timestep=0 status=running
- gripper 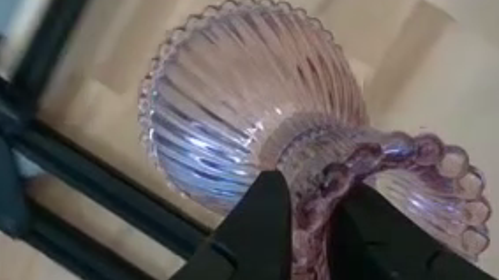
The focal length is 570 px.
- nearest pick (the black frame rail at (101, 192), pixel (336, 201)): pixel (336, 201)
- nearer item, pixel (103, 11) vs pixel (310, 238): pixel (310, 238)
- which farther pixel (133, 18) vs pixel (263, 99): pixel (133, 18)
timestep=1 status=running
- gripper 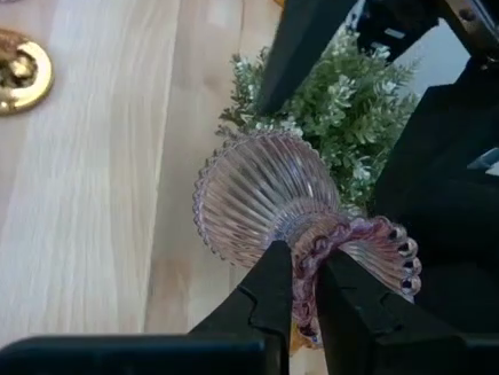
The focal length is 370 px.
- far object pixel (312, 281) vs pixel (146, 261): pixel (146, 261)
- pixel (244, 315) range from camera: 6.4 cm
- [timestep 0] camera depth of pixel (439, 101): 35.4 cm
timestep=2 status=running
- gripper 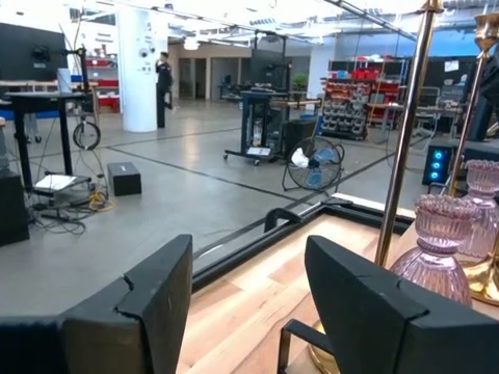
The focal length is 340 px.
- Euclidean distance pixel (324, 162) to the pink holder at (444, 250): 367.1 cm
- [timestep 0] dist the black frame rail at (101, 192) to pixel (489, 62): 26.6 cm
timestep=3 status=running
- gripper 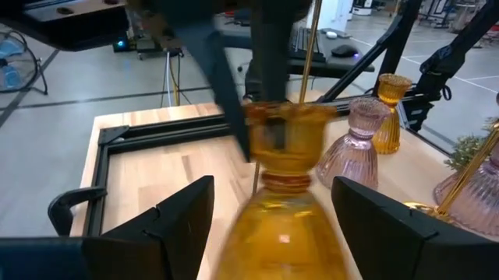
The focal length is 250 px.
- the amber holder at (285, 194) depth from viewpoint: 10.5 cm
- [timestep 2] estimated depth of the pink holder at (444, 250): 23.0 cm
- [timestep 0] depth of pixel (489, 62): 34.5 cm
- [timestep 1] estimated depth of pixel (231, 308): 6.6 cm
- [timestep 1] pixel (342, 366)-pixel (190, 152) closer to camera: pixel (342, 366)
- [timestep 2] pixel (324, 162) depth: 382.3 cm
